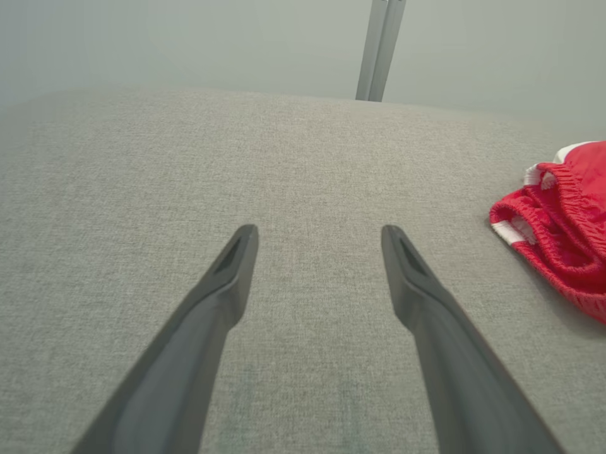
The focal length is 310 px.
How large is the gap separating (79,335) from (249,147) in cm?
19.7

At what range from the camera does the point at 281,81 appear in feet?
2.312

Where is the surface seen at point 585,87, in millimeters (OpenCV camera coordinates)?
(725, -358, 722)

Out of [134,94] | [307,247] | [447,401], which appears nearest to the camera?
[447,401]

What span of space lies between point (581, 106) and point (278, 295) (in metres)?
1.015

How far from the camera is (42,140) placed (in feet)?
0.938

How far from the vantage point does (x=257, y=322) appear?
0.170 metres

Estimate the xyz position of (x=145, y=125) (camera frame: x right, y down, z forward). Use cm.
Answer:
(-16.1, -10.5, 31.1)

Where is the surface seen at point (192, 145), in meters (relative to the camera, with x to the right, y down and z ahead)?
(-0.102, -0.076, 0.285)

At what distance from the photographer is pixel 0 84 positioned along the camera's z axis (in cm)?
68.6

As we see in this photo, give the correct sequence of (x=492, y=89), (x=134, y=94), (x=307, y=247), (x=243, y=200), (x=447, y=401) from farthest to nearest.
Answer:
1. (x=492, y=89)
2. (x=134, y=94)
3. (x=243, y=200)
4. (x=307, y=247)
5. (x=447, y=401)

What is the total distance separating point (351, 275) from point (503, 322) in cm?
9.4

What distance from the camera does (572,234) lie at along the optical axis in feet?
0.647

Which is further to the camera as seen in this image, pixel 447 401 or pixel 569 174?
pixel 569 174

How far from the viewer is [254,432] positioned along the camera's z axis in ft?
0.458

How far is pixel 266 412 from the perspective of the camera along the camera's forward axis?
0.144m

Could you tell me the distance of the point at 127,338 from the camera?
6.31 inches

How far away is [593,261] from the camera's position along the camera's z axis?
18.4 centimetres

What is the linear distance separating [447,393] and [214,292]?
56 millimetres

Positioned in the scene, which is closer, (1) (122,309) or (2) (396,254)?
(2) (396,254)

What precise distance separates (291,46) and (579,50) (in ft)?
2.227

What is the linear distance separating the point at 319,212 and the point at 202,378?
172 millimetres

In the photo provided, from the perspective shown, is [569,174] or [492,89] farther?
[492,89]
